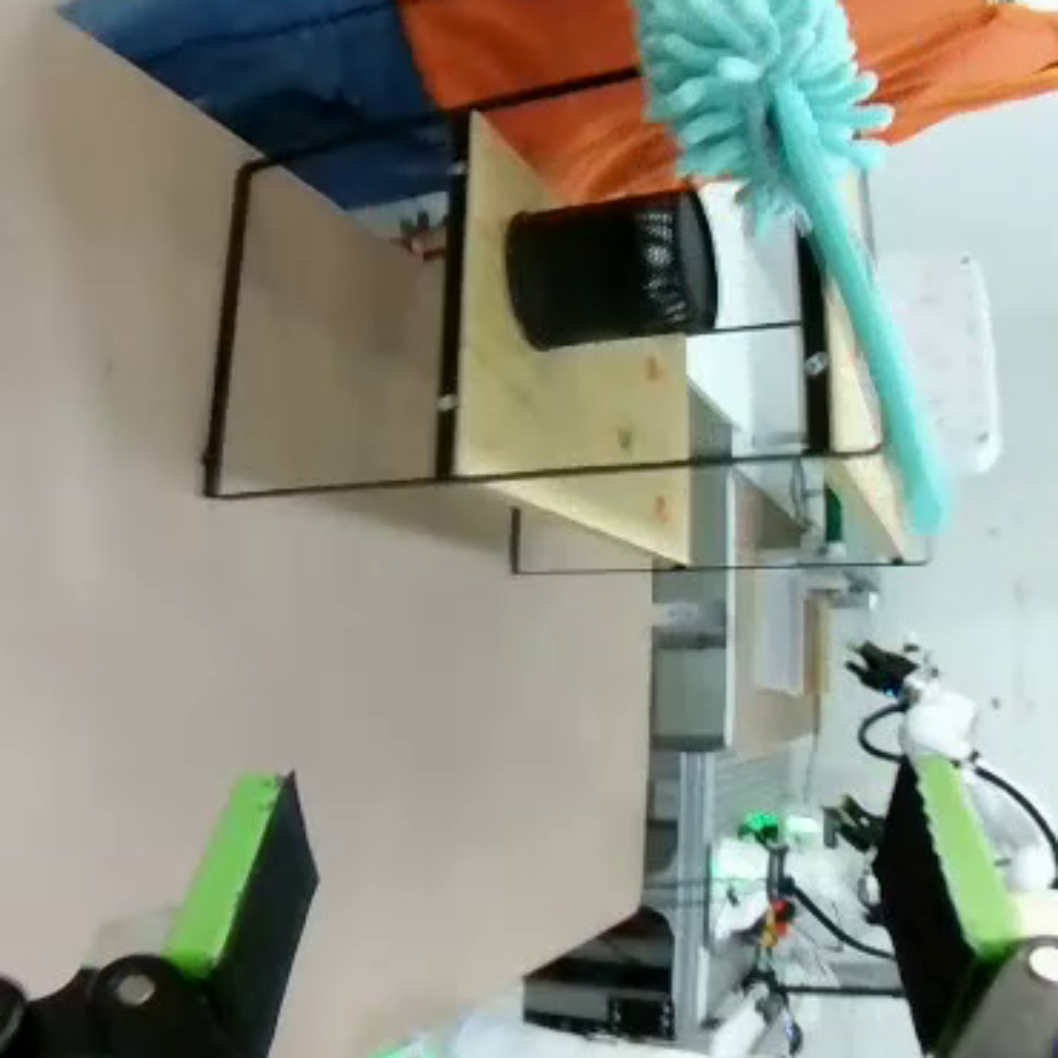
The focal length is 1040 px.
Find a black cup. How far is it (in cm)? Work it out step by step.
Pixel: (601, 273)
Opposite edges: (510, 283), (712, 258)
Size in pixels = √((712 - 510)² + (283 - 258)²) = 204 px
Physical size ≈ 11.2 cm
Depth = focal length · physical size / size in pixels = 1040 · 11.2 / 204 = 57.1 cm
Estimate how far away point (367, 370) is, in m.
0.723
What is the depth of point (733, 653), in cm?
203.6
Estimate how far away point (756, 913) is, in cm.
200.7
